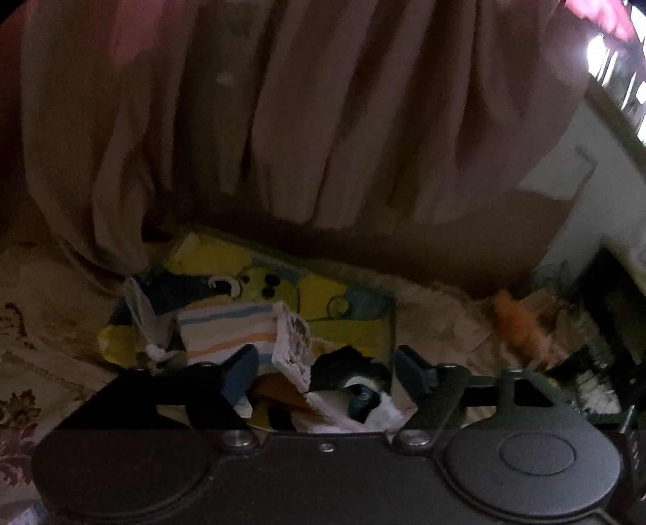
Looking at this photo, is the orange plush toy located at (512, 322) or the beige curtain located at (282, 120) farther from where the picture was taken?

The orange plush toy

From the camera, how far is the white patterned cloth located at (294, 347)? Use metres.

~0.289 metres

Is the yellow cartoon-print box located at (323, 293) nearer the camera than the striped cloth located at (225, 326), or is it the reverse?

The striped cloth

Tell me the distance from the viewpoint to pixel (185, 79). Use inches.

~13.4 inches

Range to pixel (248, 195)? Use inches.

~18.3 inches

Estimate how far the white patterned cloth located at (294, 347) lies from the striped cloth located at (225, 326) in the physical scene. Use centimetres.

~8.4 centimetres

